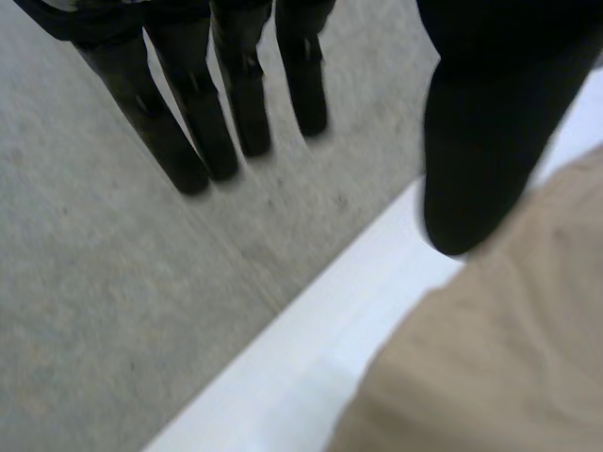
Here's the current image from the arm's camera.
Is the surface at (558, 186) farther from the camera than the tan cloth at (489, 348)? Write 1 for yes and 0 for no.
1

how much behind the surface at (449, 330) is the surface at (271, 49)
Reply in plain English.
About 28.3cm.

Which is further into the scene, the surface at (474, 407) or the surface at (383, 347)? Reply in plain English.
Farther: the surface at (383, 347)

